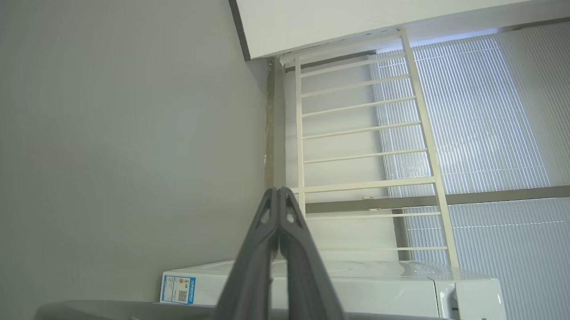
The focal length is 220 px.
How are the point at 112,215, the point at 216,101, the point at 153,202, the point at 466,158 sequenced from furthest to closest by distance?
the point at 466,158
the point at 216,101
the point at 153,202
the point at 112,215

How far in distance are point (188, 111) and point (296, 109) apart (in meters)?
0.865

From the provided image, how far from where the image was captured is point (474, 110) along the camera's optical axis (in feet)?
4.027

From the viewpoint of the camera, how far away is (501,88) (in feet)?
3.963

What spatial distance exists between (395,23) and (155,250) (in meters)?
1.448

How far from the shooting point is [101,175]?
495mm

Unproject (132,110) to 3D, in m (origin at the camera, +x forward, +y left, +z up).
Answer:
(0.594, 0.417, 0.124)

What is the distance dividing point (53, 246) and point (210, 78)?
2.546 feet

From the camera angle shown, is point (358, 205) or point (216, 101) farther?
point (358, 205)

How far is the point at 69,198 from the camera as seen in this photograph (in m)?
0.430

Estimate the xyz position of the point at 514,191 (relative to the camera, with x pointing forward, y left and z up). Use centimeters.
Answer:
(107.7, -120.2, -19.1)

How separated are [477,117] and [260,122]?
1.284 metres

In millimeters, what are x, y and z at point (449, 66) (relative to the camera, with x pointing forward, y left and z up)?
(1324, -1040, 551)

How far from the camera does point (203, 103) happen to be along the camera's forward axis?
88.9 cm

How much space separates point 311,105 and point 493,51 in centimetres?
115.8

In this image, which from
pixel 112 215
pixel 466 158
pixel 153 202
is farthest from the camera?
pixel 466 158

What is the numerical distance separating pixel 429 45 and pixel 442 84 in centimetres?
30.8

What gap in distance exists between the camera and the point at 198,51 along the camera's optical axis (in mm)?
902

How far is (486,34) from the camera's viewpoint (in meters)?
1.310

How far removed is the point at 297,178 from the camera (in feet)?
4.612

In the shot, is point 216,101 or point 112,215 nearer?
point 112,215

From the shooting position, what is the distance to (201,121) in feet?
2.833

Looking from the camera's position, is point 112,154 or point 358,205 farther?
point 358,205
